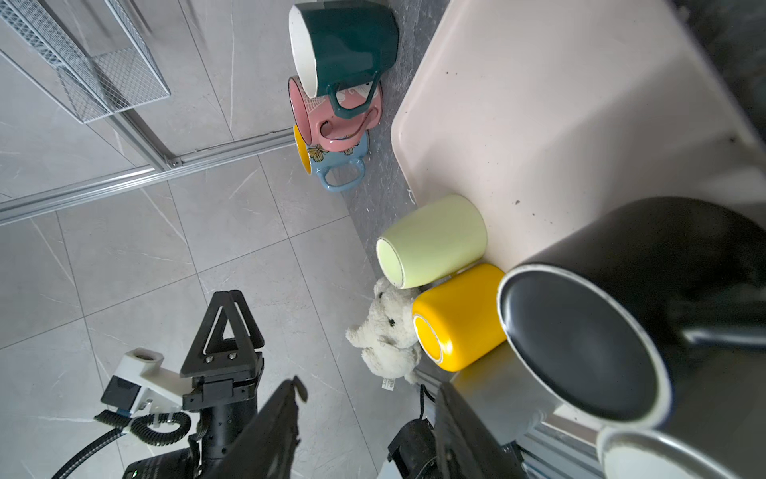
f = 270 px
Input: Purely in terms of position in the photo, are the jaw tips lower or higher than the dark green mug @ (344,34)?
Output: The jaw tips are lower in the photo.
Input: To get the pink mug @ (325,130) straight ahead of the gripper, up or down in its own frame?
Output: It's up.
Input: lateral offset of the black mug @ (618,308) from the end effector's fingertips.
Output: From here, 100 millimetres to the right.
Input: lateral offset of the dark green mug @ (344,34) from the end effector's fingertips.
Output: From here, 18 millimetres to the left.
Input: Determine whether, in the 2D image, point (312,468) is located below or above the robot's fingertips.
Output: Point (312,468) appears below the robot's fingertips in the 2D image.
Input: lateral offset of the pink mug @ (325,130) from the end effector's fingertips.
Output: From here, 50 millimetres to the left.
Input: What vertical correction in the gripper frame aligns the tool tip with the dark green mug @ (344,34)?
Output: The gripper should go 141 millimetres up.
